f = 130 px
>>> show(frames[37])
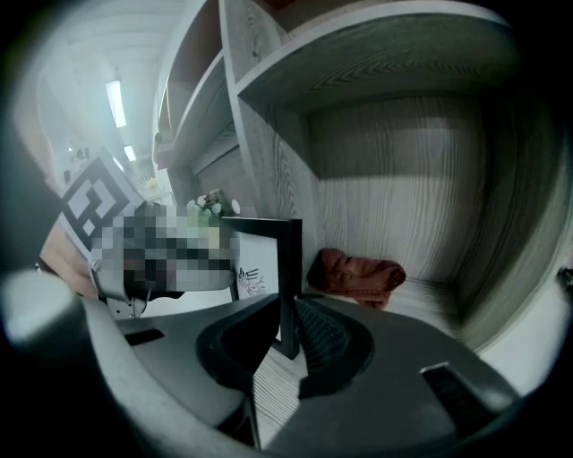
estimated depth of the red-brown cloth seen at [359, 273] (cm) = 18.9
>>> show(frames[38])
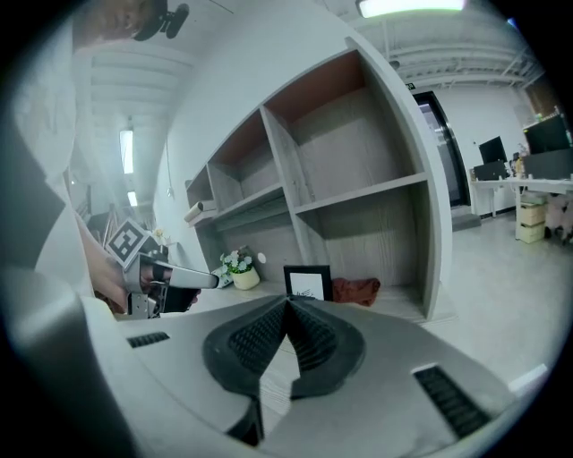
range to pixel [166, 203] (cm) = 155.7
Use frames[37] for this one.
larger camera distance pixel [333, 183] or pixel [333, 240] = pixel [333, 240]
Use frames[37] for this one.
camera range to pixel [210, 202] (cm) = 42.5
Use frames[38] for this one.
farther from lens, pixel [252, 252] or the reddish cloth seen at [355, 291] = pixel [252, 252]
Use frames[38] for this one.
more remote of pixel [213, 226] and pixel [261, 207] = pixel [213, 226]
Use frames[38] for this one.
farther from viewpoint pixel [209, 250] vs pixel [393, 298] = pixel [209, 250]
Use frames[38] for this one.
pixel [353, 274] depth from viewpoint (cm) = 37.2
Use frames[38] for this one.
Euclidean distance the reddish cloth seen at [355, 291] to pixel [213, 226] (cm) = 76.7
